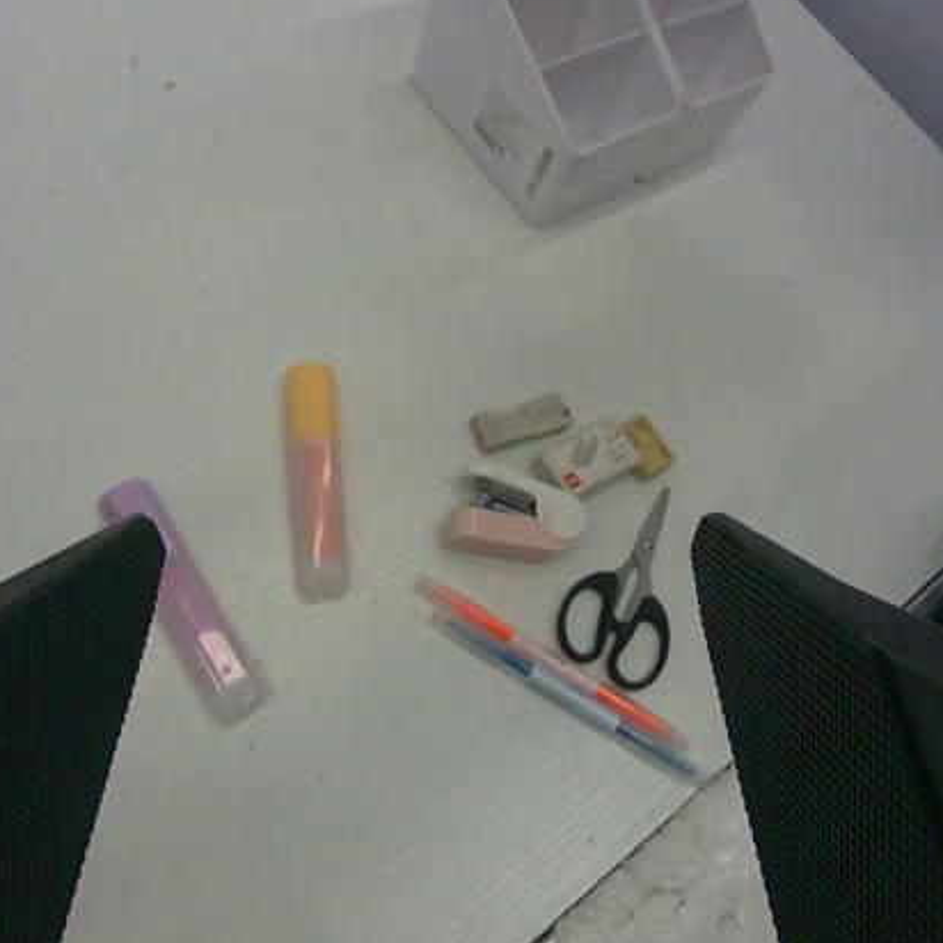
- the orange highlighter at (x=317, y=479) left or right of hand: left
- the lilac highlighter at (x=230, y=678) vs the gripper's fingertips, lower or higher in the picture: lower
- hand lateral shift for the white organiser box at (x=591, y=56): 8 cm right
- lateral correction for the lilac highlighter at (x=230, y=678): 9 cm left
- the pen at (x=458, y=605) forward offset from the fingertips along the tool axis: 14 cm
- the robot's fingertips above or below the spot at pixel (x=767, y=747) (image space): above
